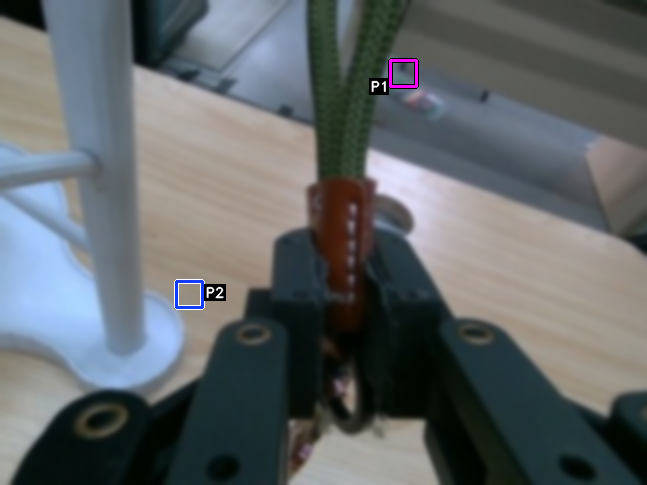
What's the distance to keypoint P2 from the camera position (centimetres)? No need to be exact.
27 cm

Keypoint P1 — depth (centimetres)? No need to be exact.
207 cm

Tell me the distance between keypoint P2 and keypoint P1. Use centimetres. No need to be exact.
203 cm

